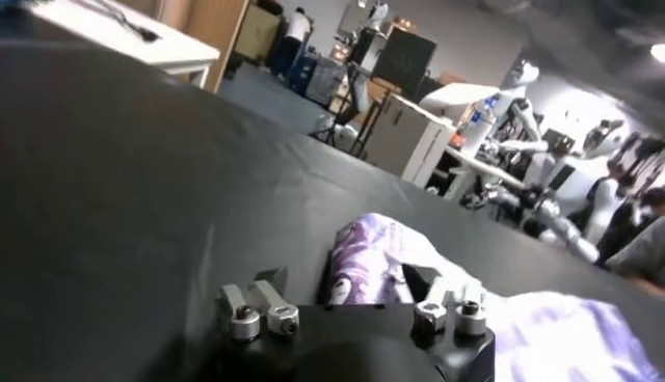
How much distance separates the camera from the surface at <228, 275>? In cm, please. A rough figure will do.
The surface at <228, 275> lies at roughly 21cm from the camera.
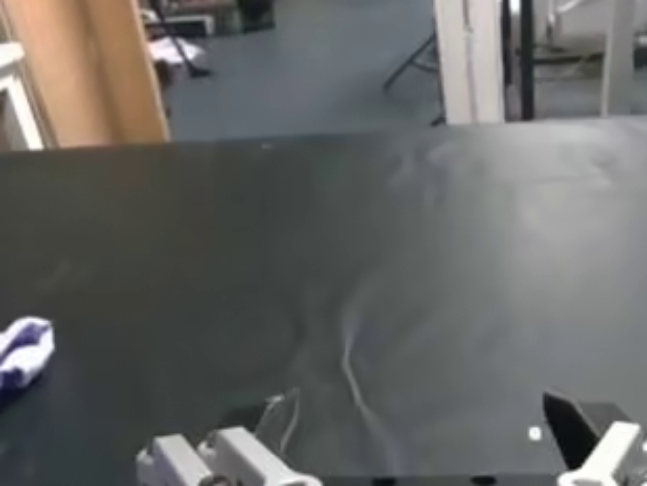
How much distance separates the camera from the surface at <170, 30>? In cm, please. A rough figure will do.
The surface at <170, 30> lies at roughly 466cm from the camera.
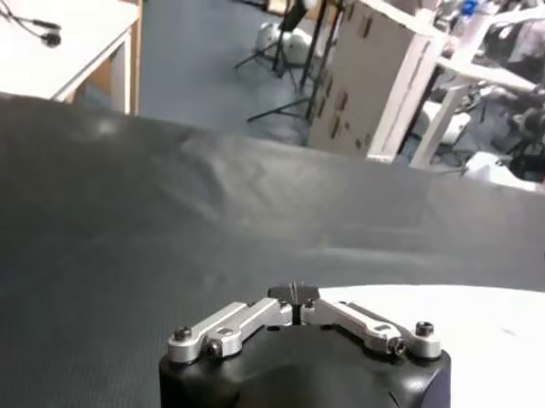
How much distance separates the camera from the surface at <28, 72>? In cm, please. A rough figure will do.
The surface at <28, 72> lies at roughly 50cm from the camera.
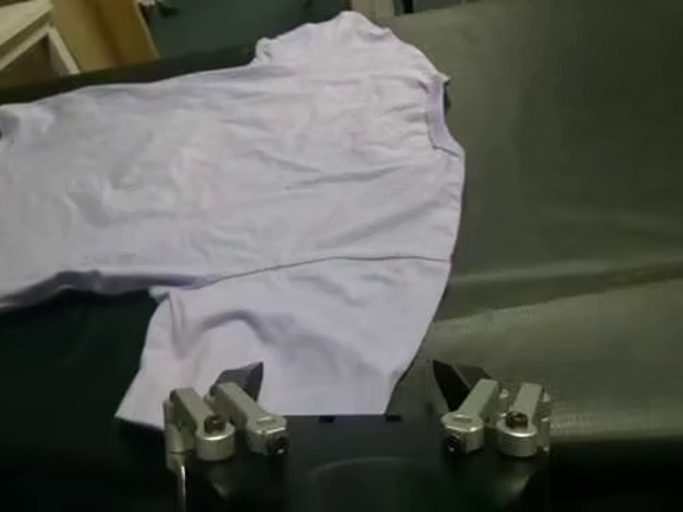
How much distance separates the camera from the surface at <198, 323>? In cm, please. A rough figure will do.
The surface at <198, 323> lies at roughly 29cm from the camera.
